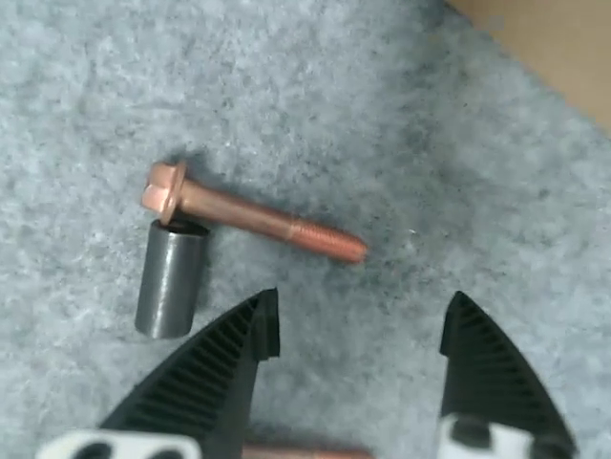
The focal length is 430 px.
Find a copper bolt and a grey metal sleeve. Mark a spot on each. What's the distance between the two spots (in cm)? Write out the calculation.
Copper bolt: pixel (170, 191), depth ≈ 12.4 cm
Grey metal sleeve: pixel (175, 262), depth ≈ 12.8 cm
Offset across the image ≈ 2.1 cm
Depth offset = 12.8 - 12.4 = 0.4 cm
Distance = √(offset across the image² + depth offset²) = √(2.1² + 0.4²) = 2.1 cm
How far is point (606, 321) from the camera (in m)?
0.190
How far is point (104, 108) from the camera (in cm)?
13.0
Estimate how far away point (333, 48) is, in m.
0.140
